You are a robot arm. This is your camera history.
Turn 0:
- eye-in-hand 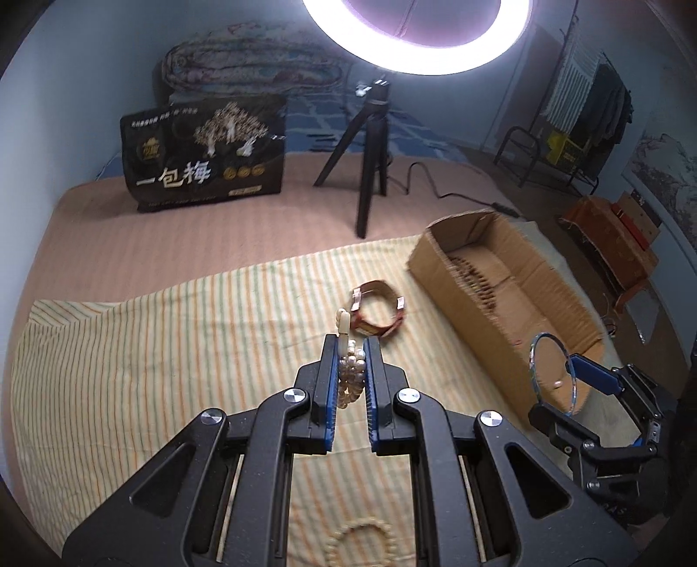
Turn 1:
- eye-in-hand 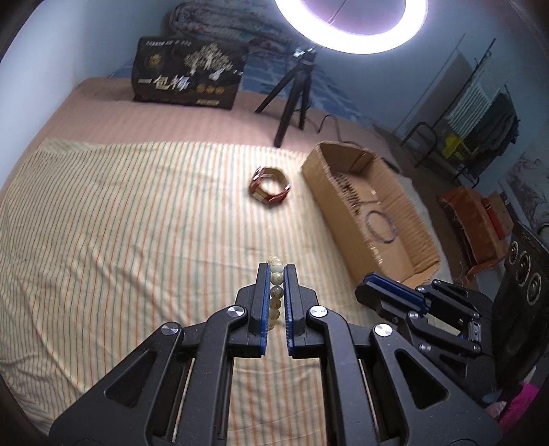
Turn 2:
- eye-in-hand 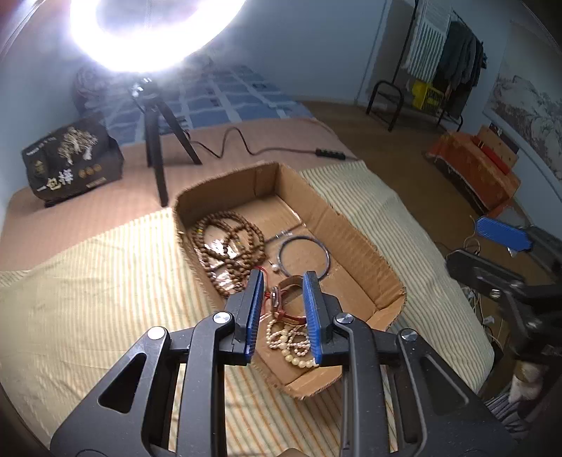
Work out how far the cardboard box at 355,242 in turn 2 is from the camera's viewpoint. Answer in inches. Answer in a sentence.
I'd estimate 9.8 inches.
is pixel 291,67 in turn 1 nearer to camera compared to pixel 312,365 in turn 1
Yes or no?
no
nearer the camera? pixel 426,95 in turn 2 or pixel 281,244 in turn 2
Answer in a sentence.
That would be pixel 281,244 in turn 2.
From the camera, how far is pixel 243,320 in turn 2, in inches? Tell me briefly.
Maybe 3.0 inches.
